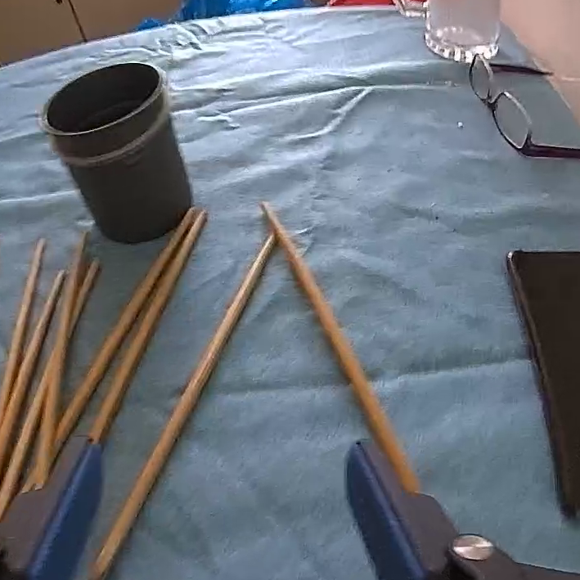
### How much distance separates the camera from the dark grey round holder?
I'd estimate 30.8 centimeters.

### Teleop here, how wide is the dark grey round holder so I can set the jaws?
6.9 centimeters

